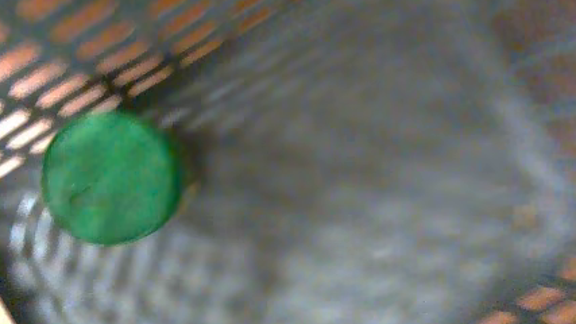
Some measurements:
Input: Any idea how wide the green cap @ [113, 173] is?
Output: 6.9 centimetres
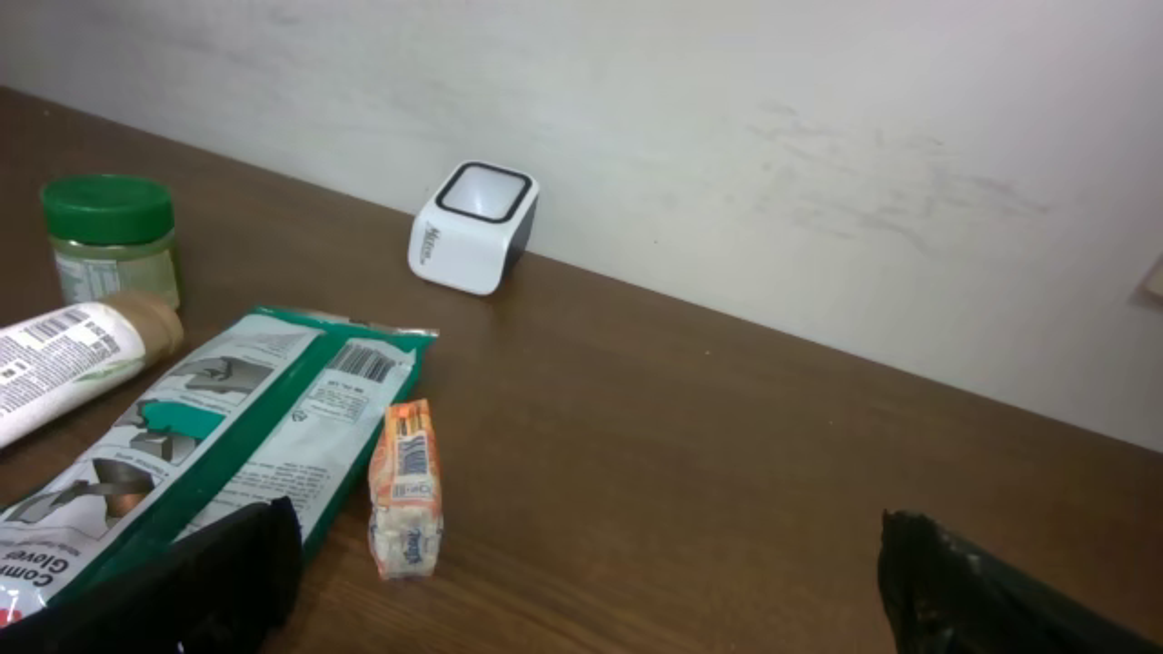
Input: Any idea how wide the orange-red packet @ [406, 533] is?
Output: 3.0 centimetres
